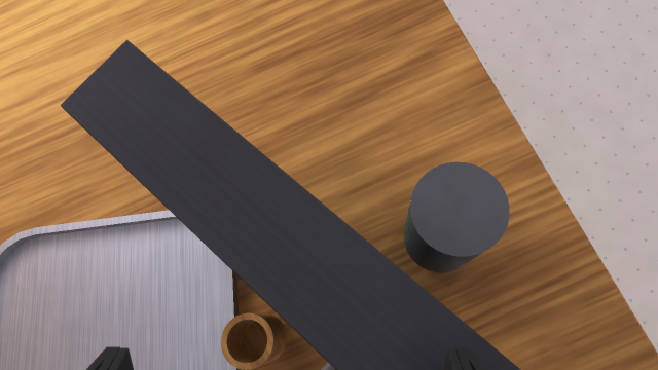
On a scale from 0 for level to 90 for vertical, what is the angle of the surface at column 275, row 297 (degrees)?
0°
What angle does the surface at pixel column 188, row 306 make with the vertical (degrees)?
90°
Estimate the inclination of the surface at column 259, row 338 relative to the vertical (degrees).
90°
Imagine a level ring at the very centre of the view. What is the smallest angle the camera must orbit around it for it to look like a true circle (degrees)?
17°
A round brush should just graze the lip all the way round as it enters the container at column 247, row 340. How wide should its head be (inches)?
1 inch
